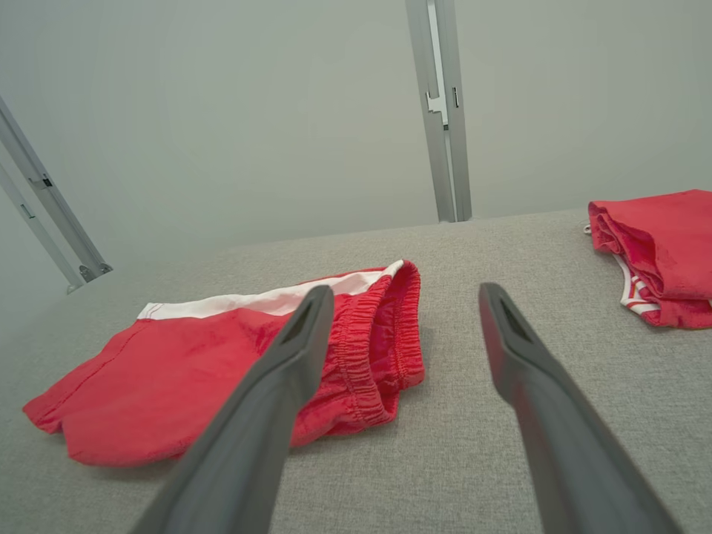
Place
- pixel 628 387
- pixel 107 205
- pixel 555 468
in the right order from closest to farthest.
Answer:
pixel 555 468
pixel 628 387
pixel 107 205

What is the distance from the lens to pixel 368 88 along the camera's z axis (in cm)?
68.3

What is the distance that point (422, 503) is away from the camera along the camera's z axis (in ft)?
0.641

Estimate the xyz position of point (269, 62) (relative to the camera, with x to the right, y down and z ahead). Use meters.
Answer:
(-0.161, -0.386, 0.705)

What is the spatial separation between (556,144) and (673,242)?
17.75 inches

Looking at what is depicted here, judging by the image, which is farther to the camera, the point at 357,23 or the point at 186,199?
the point at 186,199

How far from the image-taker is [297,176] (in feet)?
2.674

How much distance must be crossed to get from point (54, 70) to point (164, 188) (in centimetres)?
31.9

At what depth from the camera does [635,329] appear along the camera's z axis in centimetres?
24.3

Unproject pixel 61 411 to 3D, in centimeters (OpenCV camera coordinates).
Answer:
(-23.4, 11.5, 30.9)

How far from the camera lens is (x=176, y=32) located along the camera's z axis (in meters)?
0.718

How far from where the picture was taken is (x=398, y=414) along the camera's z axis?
0.790 ft

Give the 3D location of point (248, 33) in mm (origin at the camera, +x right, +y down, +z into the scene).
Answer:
(-195, -429, 686)

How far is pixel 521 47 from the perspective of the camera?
58.6cm

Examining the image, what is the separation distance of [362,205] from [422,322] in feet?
1.768

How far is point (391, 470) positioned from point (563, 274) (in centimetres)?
22.4

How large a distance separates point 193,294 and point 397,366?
0.320 metres

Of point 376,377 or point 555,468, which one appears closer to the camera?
point 555,468

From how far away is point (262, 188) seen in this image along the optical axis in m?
0.851

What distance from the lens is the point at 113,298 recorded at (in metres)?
0.527

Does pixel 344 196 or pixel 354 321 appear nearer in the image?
pixel 354 321

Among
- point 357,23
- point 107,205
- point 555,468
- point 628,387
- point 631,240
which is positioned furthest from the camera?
point 107,205

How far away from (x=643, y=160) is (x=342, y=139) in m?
0.573
